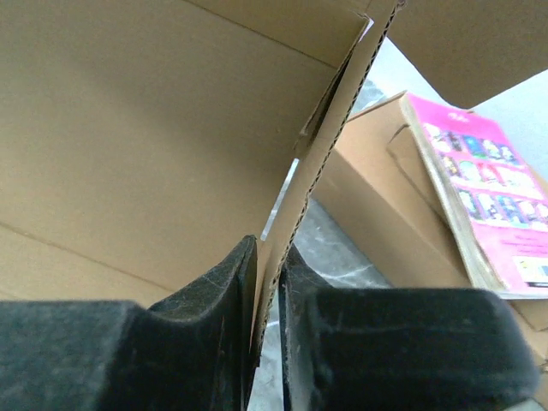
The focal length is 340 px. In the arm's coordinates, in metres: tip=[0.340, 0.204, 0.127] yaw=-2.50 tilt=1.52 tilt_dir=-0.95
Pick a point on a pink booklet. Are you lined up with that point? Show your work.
Pink booklet: at (493, 183)
Where the gripper would land if lowered straight down: (258, 263)
Error right in the picture ≈ 0.208 m
Error up in the picture ≈ 0.111 m
Picture right, in the arm's axes = (cos(yaw), sin(yaw)) = (cos(-2.50), sin(-2.50)) = (-0.801, -0.598)
Picture up, in the arm's axes = (-sin(yaw), cos(yaw)) = (0.598, -0.801)
Move = error right * picture right + error up * picture up = 0.208 * (-0.801, -0.598) + 0.111 * (0.598, -0.801) = (-0.100, -0.213) m
Goal = tip + move = (0.340, 0.204) + (-0.100, -0.213) = (0.240, -0.009) m
Distance to move = sqrt((-0.100)^2 + (-0.213)^2) = 0.235 m
Lined up (within 0.02 m)? 0.235 >= 0.02, so no
